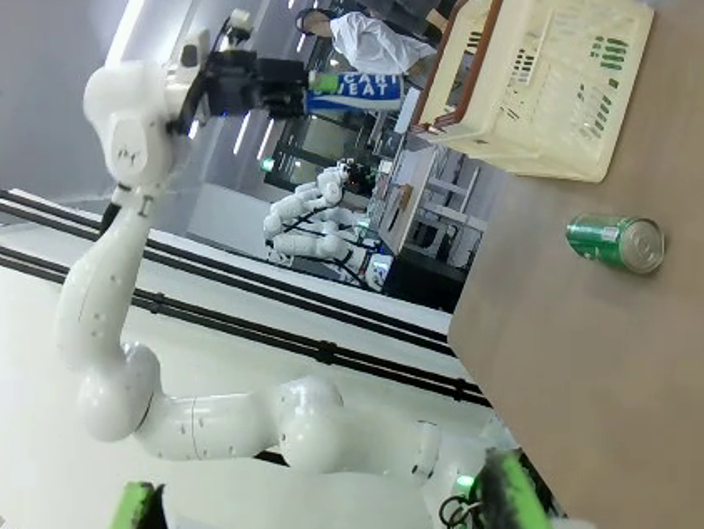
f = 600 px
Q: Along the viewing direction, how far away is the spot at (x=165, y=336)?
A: Seen from the camera, the spot at (x=165, y=336) lies at a depth of 1.72 meters.
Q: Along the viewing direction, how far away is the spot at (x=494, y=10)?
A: Seen from the camera, the spot at (x=494, y=10) lies at a depth of 0.65 meters.
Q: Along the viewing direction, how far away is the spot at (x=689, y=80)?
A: Seen from the camera, the spot at (x=689, y=80) lies at a depth of 0.55 meters.
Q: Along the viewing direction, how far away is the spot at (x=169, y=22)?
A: Seen from the camera, the spot at (x=169, y=22) lies at a depth of 3.42 meters.
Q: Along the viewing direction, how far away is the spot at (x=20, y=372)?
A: Seen from the camera, the spot at (x=20, y=372) lies at a depth of 1.82 meters.
